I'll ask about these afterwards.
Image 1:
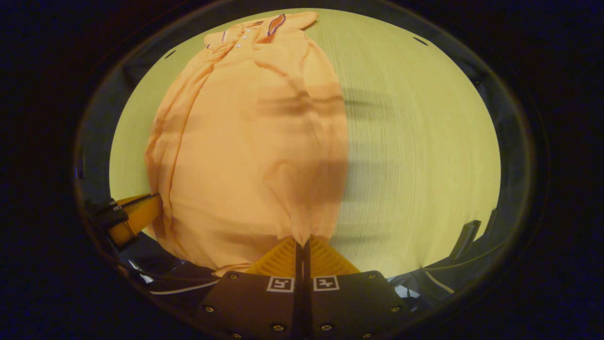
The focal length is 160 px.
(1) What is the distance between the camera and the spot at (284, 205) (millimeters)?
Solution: Approx. 125 millimeters
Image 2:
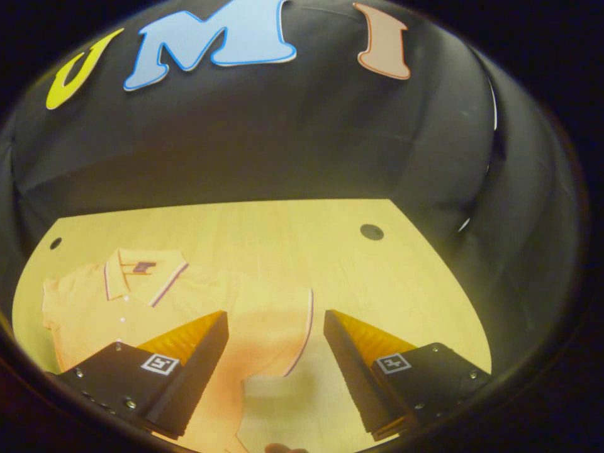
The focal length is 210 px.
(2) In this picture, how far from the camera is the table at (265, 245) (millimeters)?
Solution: Approx. 377 millimeters
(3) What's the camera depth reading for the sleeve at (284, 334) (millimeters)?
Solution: Approx. 226 millimeters
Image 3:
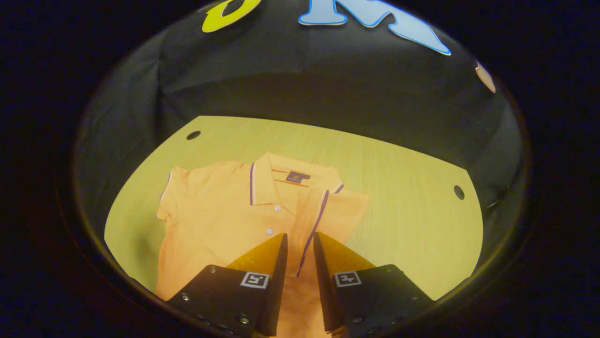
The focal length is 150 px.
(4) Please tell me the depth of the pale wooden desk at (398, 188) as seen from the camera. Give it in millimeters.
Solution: Approx. 275 millimeters
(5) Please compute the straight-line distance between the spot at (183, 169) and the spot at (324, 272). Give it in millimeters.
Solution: Approx. 363 millimeters
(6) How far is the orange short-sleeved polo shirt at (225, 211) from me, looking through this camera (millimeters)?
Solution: Approx. 212 millimeters
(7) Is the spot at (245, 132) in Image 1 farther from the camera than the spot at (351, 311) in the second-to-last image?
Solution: No
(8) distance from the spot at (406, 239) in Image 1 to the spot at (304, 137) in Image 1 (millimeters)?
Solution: Approx. 156 millimeters
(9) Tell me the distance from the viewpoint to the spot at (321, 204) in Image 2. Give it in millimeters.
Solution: Approx. 521 millimeters
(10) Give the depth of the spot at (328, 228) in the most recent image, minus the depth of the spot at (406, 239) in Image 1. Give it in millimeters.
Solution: 91 millimeters
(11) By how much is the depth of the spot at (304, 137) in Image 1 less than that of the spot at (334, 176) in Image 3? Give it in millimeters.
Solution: 164 millimeters
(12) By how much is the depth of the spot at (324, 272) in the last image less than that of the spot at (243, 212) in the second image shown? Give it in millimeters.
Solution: 386 millimeters
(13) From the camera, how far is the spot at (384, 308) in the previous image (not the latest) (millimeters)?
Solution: Approx. 275 millimeters
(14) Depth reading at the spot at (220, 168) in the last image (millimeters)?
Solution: Approx. 278 millimeters
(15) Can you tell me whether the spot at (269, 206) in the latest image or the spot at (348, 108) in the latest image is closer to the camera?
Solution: The spot at (269, 206) in the latest image
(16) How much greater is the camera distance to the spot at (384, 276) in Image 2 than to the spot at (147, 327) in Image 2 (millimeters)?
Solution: Approx. 146 millimeters
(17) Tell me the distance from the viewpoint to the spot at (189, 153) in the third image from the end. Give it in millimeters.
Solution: Approx. 130 millimeters
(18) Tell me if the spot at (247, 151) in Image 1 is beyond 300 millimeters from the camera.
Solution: No
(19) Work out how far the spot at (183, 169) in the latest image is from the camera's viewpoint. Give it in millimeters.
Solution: Approx. 275 millimeters
